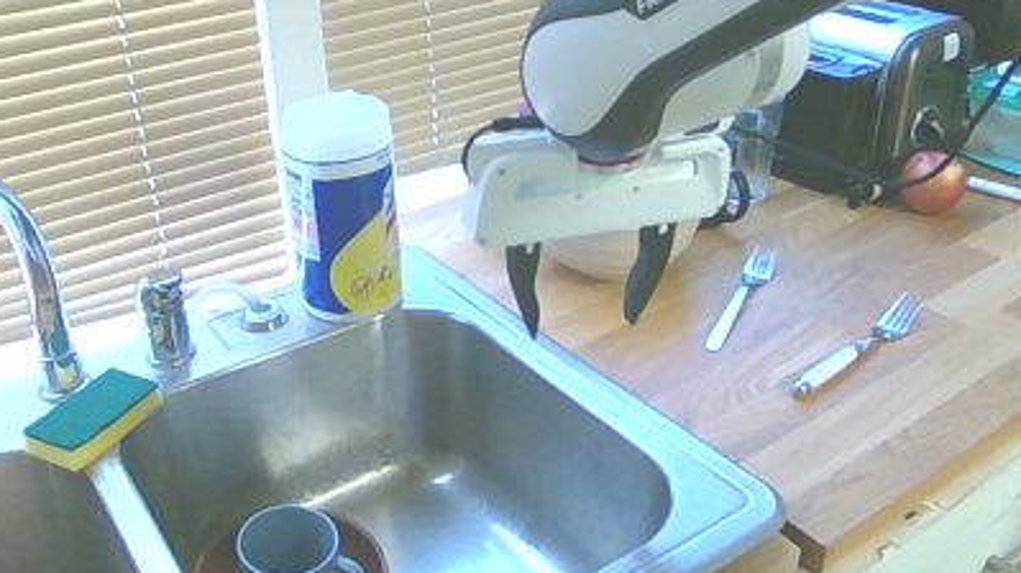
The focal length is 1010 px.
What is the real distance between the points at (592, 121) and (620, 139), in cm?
1.8
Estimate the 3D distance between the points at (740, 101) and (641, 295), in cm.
25.6
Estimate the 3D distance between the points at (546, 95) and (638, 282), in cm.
28.5
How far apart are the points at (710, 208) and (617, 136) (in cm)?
25.3
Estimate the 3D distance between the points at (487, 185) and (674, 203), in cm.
15.2
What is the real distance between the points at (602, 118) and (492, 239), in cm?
20.6
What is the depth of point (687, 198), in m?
0.756
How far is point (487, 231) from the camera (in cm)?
72.4
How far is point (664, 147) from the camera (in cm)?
71.7
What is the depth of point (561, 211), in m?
0.732
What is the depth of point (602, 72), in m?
0.531
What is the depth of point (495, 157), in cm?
70.3
